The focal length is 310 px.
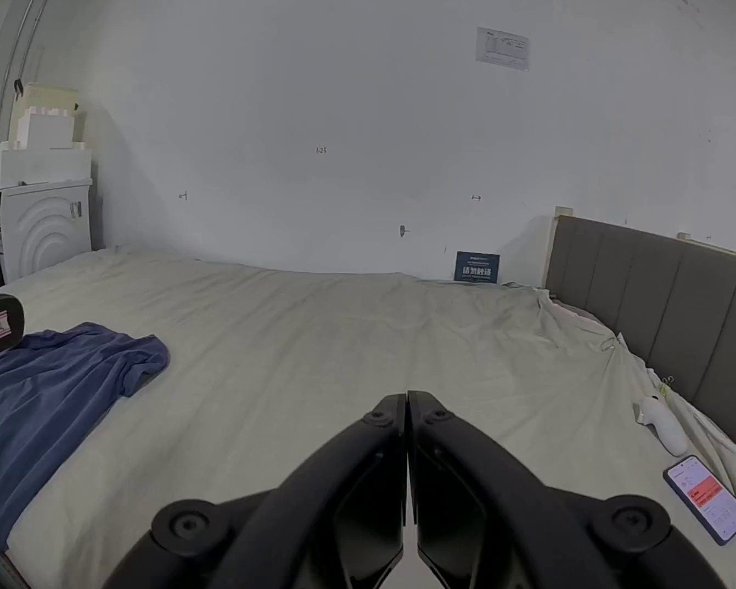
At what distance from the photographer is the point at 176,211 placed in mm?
1224

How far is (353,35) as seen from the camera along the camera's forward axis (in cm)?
92.4

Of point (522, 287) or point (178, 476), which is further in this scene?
point (522, 287)

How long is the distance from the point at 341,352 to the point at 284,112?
0.959 meters

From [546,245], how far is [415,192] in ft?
1.909

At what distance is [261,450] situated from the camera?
14.59 inches

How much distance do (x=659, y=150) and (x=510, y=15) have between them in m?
0.928

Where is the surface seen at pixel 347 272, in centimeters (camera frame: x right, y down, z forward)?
(-8.1, -8.5, 122.7)

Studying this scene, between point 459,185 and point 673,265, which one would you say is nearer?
point 673,265

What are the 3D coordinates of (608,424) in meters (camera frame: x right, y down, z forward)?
(0.374, 0.224, 0.374)

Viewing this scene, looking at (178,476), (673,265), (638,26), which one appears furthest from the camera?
(638,26)

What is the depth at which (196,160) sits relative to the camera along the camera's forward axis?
3.753 feet

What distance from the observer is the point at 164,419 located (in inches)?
15.05

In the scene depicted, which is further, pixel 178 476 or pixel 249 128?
pixel 249 128

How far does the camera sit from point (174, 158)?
45.22 inches

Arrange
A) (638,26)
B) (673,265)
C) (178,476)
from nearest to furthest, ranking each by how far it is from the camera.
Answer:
(178,476), (673,265), (638,26)

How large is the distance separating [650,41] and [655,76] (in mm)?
199

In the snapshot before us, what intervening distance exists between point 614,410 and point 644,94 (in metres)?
1.431

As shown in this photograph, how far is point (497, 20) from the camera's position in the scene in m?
0.827

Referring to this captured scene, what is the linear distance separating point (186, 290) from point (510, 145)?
122.7 centimetres

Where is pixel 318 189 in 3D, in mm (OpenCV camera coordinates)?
(-195, -392, 1137)

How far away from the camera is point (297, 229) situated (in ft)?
3.916

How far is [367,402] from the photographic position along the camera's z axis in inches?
18.92
